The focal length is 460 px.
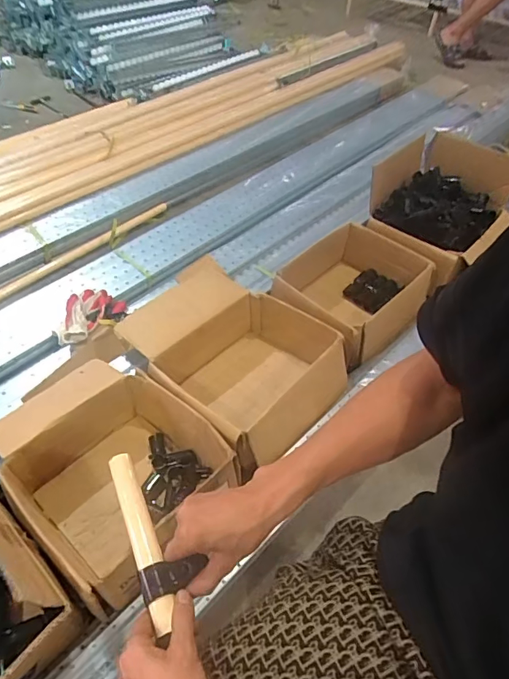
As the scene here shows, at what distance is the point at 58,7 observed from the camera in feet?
7.57

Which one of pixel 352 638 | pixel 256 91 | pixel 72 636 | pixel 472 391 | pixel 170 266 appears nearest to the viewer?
pixel 472 391

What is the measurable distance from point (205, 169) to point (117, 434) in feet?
3.76

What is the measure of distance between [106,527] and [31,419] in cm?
24.8

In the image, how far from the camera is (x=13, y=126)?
1971 millimetres

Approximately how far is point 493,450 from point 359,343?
2.366 ft

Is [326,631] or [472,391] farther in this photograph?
[326,631]

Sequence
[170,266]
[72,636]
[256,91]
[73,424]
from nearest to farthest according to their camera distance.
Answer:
[72,636] → [73,424] → [170,266] → [256,91]

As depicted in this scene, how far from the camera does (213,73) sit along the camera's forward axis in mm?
2319

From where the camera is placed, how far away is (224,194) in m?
1.56

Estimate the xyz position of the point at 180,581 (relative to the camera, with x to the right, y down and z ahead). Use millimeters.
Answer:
(-74, 244, 447)

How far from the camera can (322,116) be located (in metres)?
2.14

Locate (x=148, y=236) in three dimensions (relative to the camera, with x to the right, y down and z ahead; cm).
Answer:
(-32.5, -31.1, 139.3)

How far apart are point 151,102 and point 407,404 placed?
1.92 metres

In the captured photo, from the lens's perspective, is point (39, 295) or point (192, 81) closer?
point (39, 295)

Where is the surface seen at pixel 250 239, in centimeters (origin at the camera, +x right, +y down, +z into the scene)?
(-1.4, -31.4, 145.4)

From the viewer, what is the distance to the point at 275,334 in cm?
113.0

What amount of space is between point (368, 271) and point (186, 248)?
1.751ft

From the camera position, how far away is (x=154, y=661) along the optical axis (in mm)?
372

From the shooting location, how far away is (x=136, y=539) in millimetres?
469

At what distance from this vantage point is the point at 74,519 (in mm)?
824

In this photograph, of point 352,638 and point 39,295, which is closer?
point 352,638

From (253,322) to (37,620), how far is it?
2.450 ft
